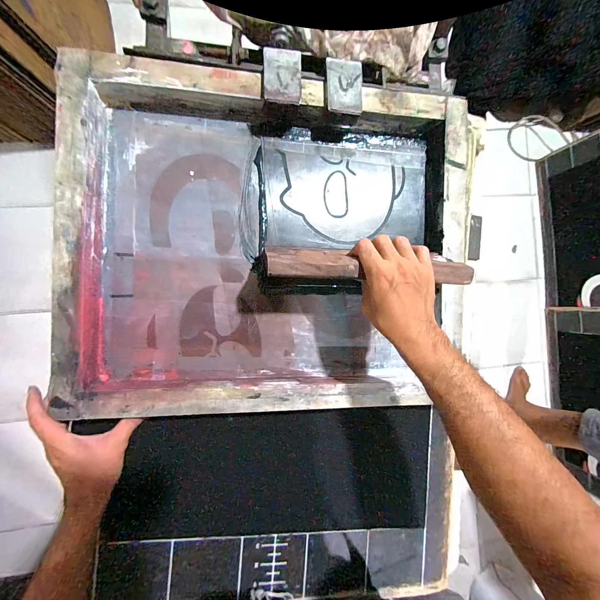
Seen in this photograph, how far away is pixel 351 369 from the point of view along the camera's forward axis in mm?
457

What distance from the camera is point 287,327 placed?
0.44 m

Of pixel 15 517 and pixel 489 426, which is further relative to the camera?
pixel 15 517

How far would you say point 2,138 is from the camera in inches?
42.91

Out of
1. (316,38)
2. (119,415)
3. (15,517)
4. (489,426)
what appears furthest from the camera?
(15,517)

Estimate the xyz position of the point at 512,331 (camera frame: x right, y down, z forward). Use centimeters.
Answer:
(104.6, 15.5, 139.4)

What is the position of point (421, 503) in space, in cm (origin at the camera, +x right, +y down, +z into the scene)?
(20.4, 34.2, 47.5)

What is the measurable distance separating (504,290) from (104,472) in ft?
5.30

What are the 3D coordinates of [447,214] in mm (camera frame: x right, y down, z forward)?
(230, -134, 442)

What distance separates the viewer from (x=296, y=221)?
443 mm

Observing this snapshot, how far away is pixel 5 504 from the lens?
44.33 inches

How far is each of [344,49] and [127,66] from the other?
30.2 cm

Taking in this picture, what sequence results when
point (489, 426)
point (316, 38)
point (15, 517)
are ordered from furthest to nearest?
1. point (15, 517)
2. point (316, 38)
3. point (489, 426)

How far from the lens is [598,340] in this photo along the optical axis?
1177 millimetres

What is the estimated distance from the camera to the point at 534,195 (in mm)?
1342

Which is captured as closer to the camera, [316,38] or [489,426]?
[489,426]

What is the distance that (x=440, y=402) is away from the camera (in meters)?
0.29

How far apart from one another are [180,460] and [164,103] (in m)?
0.52

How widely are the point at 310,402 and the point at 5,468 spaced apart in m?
1.49

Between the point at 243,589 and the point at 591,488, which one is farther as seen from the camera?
the point at 591,488

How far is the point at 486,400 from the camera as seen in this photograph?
0.28 m

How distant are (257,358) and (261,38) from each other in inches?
18.41

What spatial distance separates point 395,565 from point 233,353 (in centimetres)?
44.0
